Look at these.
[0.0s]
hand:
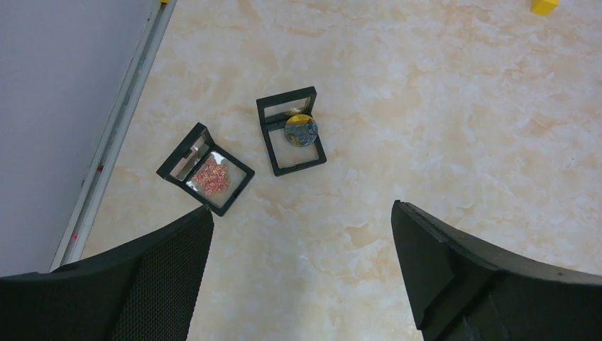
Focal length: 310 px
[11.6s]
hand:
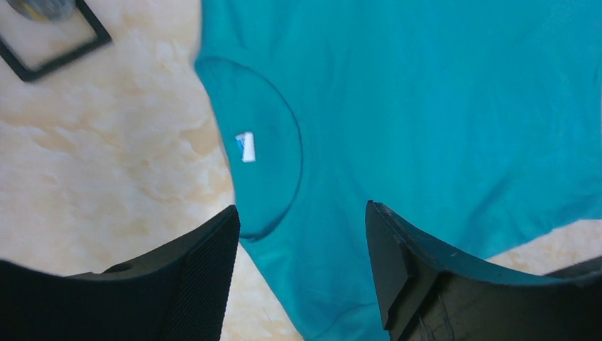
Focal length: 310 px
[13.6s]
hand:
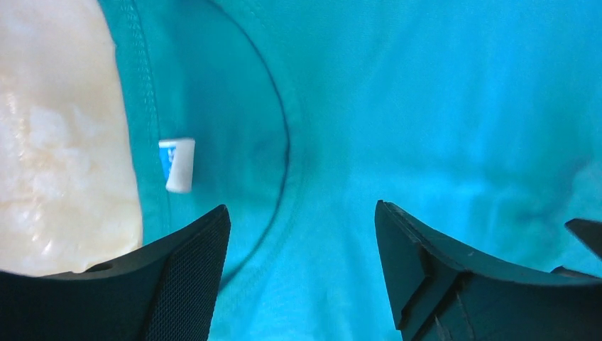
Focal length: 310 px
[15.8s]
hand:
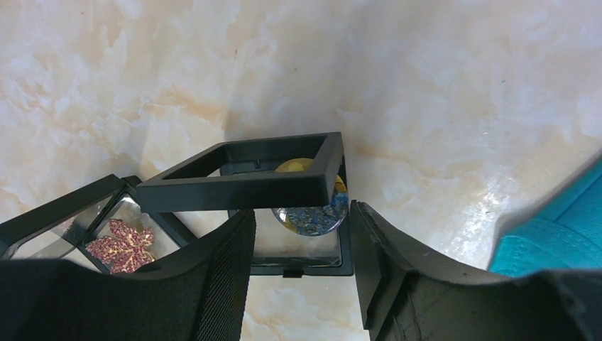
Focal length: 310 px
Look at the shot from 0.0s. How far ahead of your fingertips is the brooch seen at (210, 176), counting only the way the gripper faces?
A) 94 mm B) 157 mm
B)
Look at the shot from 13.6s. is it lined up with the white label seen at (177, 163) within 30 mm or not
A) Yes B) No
B)
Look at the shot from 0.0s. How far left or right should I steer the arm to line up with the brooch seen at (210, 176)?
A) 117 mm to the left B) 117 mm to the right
A)
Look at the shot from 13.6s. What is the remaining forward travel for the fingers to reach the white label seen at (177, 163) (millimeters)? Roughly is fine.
12 mm
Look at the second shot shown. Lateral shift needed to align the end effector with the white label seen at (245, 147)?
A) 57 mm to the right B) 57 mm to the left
B)
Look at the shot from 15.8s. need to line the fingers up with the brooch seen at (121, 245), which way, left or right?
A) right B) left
B)
